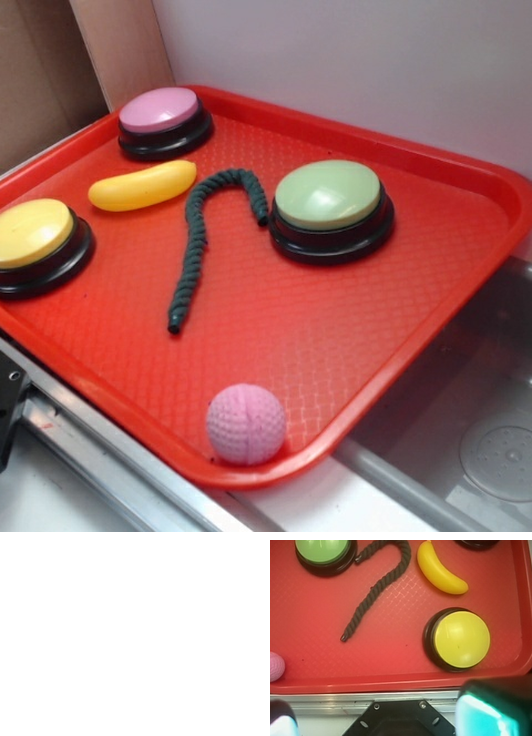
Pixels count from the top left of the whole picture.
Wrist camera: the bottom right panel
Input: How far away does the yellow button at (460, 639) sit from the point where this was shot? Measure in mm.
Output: 281
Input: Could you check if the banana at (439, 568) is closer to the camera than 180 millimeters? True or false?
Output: false
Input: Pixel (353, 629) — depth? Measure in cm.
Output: 29.5
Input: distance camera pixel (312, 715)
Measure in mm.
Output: 289
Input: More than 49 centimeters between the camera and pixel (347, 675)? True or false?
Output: false
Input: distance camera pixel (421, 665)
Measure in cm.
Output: 30.4
